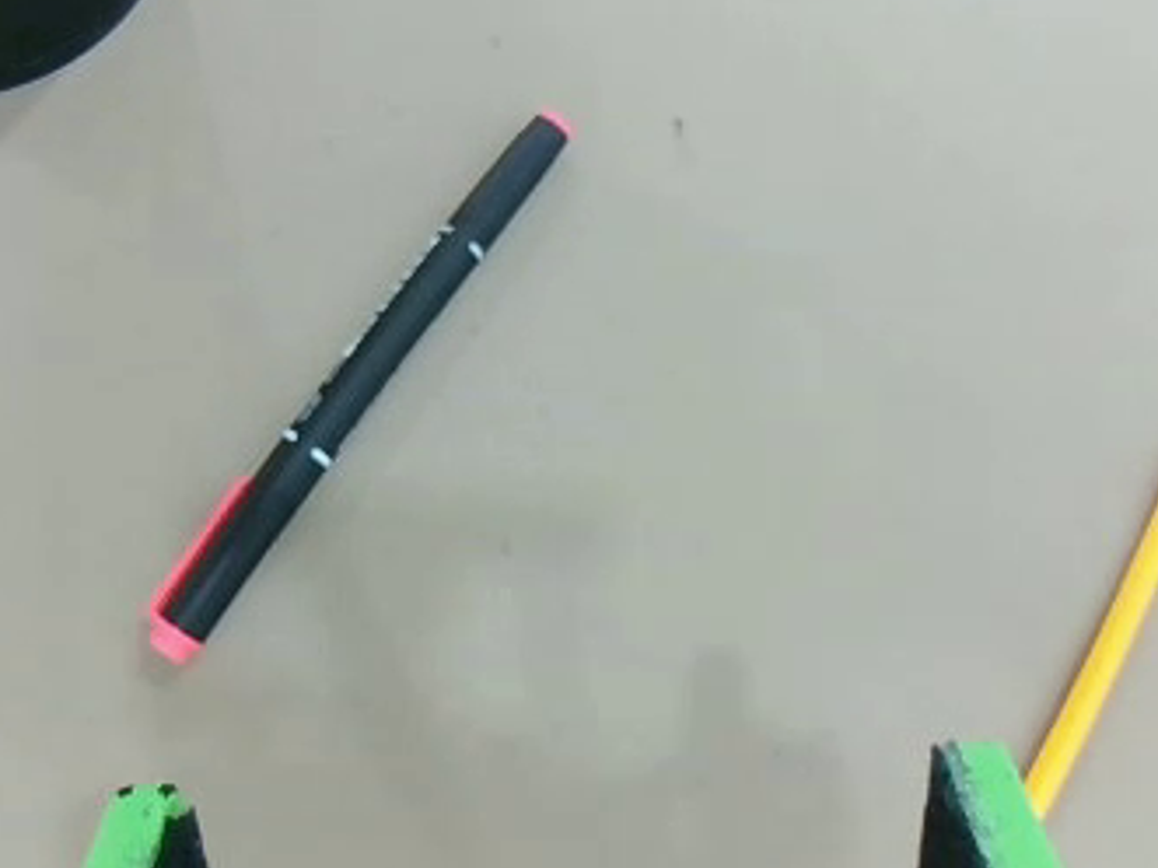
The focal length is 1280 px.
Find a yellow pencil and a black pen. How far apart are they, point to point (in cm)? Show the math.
Yellow pencil: at (1138, 589), depth: about 26.1 cm
Black pen: at (257, 509), depth: about 23.7 cm
Gap across the image: about 18.6 cm
Depth gap = 26.1 - 23.7 = 2.4 cm
Total distance = sqrt(gap across the image^2 + depth gap^2) = sqrt(18.6^2 + 2.4^2) = 18.8 cm
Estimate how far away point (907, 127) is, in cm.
26.9
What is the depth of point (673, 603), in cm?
25.3
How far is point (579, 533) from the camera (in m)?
0.25
